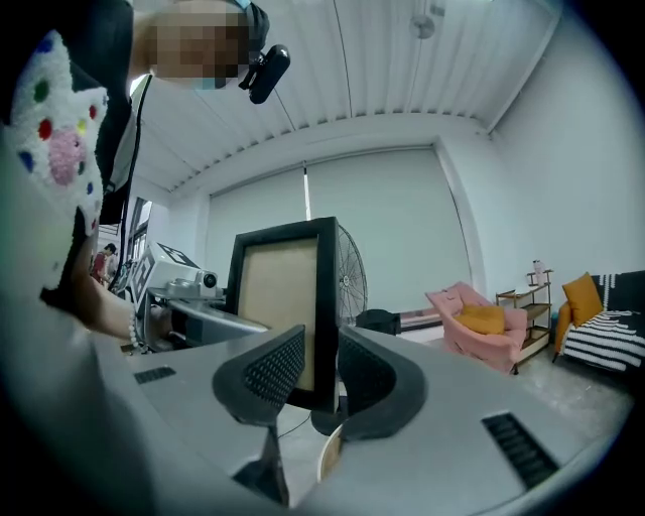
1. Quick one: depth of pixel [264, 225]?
about 1.92 m
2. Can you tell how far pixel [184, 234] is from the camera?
about 1.99 m
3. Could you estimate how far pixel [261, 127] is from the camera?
about 1.54 m
